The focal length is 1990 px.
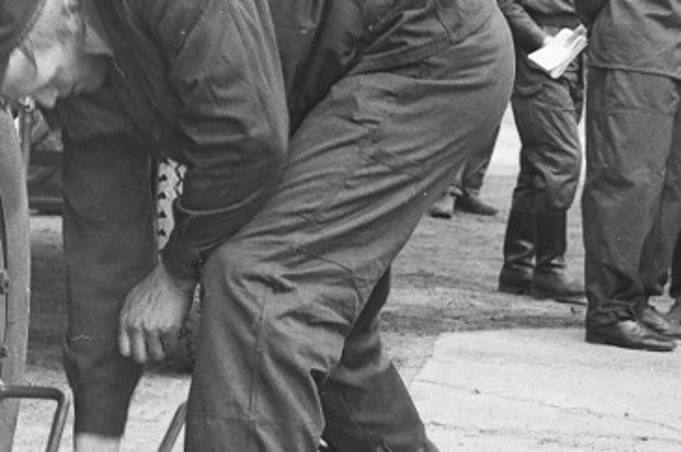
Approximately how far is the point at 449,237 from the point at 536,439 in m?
5.86

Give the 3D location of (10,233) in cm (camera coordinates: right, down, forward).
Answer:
(-66, 2, 393)

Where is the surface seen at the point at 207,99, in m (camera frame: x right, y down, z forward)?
(-0.21, -0.20, 3.13)

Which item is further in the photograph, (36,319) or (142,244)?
(36,319)

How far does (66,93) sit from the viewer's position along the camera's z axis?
3272mm

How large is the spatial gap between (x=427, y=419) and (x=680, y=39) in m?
2.33

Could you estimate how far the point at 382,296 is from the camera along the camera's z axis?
4.11 metres

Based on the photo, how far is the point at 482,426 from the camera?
581 centimetres

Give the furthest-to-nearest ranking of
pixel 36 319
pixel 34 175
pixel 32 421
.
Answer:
pixel 34 175, pixel 36 319, pixel 32 421

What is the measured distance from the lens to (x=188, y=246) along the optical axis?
3367mm

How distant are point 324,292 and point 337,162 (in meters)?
0.24

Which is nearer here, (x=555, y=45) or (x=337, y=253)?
(x=337, y=253)

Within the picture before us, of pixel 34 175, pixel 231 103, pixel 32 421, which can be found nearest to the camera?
pixel 231 103

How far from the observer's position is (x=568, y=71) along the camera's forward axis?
10064 mm

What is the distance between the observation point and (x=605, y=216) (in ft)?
25.0

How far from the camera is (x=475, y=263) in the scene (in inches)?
410

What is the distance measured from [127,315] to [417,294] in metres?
5.63

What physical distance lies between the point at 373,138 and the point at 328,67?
0.53 ft

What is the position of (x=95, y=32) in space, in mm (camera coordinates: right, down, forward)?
(-399, -316, 3236)

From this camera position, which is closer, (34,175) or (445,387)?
(445,387)

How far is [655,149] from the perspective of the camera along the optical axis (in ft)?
24.9

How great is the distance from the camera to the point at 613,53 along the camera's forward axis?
7.57 m

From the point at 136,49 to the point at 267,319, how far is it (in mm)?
506
